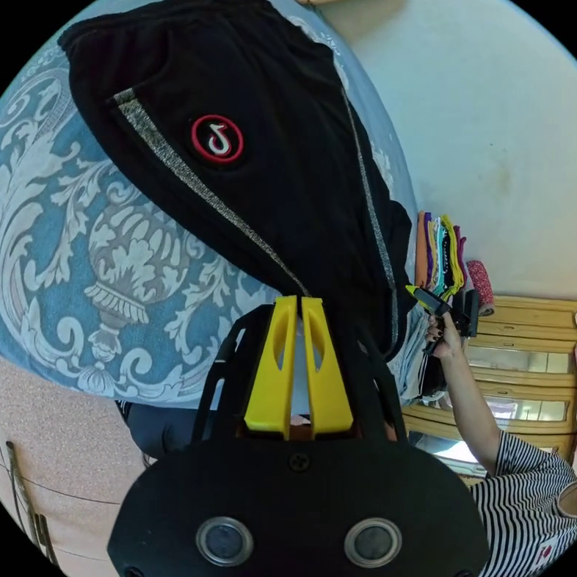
[request] Taking depth into account, what's the distance between the point at (194,456) and the point at (194,263)?
[reply] Around 141 mm, point to point.
[request] Does the point at (271,293) lie beyond 90 mm of the camera? Return a boolean.
[reply] true
[request] Estimate the real-world distance between the point at (271,293) and the point at (339,476).
[reply] It comes to 172 mm.
[request] How far do you reckon the point at (454,200) is from the point at (208,336)?
[reply] Around 1124 mm, point to point.
